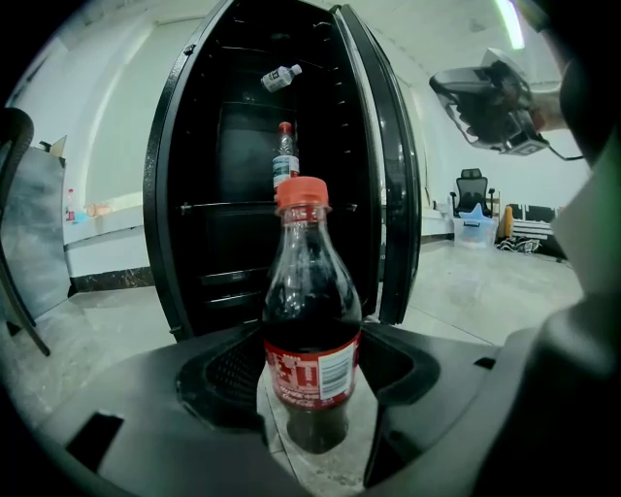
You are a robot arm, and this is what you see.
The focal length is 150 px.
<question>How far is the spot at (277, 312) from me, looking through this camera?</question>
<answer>6.8 cm</answer>
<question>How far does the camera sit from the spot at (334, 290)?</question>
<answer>6.8 cm</answer>
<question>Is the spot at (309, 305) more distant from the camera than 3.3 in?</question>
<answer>nope</answer>
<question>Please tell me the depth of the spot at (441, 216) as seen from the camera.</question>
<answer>148.0 cm</answer>
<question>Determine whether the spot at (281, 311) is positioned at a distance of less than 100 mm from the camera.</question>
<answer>yep</answer>
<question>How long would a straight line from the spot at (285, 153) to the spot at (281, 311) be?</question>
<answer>35.0 cm</answer>
